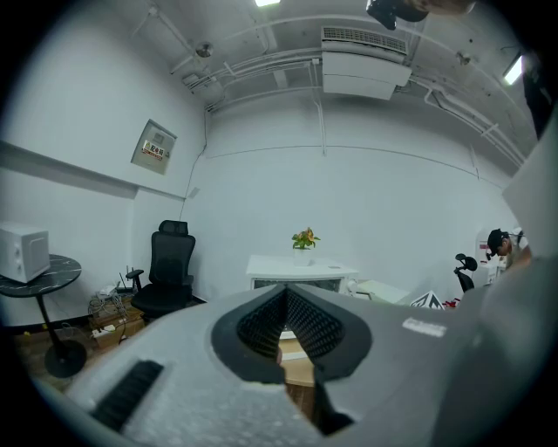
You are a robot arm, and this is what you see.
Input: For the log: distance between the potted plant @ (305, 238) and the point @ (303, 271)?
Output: 0.12m
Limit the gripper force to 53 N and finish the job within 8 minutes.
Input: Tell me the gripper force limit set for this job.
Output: 53 N
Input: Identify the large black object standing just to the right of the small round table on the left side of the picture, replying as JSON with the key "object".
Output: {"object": "office chair"}
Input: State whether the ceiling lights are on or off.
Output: The ceiling lights are on.
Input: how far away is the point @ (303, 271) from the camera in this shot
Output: 0.44m
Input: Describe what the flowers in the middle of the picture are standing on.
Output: The flowers are standing on a white cabinet or table against the wall.
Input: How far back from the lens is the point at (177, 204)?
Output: 1.45m
